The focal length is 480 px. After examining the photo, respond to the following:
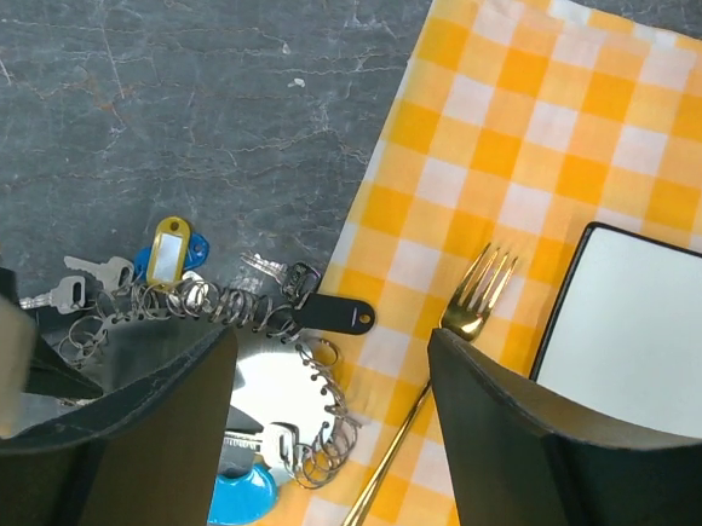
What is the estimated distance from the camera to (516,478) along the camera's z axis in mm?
80

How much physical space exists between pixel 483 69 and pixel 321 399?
0.22m

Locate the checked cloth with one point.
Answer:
[558,126]

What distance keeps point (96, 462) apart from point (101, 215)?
0.933ft

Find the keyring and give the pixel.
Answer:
(213, 302)

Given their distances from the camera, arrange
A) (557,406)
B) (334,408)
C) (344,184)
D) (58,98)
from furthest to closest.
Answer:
(58,98) > (344,184) > (334,408) > (557,406)

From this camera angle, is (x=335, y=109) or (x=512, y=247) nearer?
(x=512, y=247)

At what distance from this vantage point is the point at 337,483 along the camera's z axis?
0.873ft

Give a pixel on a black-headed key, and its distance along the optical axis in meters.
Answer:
(338, 311), 0.275 meters

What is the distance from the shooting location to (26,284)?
30.8 centimetres

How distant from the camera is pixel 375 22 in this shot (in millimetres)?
306

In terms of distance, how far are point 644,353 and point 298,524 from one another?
21.0 cm

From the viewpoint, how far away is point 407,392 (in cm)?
26.9

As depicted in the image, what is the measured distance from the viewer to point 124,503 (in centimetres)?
7.1

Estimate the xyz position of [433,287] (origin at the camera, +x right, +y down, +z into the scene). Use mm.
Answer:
(48, 14, 275)

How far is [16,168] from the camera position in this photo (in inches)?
12.58

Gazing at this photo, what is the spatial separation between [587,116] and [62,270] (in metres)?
0.34

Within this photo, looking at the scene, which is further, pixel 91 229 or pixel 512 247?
pixel 91 229

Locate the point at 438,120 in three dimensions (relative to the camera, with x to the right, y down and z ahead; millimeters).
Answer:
(52, -85, 283)

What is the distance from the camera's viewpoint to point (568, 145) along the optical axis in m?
0.28
